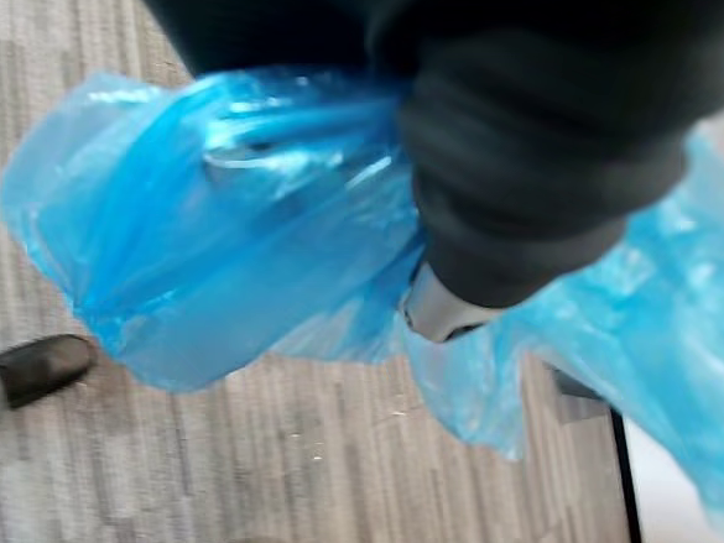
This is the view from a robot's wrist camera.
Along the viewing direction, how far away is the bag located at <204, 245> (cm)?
The depth is 9.5 cm.
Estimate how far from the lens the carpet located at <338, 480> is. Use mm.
Somewhere near 671 mm.
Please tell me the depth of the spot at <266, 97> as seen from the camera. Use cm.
8.1 cm.
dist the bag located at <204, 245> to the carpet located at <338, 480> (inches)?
About 27.4 in, straight-line.
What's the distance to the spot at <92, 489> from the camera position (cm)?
47.7 cm from the camera.
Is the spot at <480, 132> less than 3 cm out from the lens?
Nope.
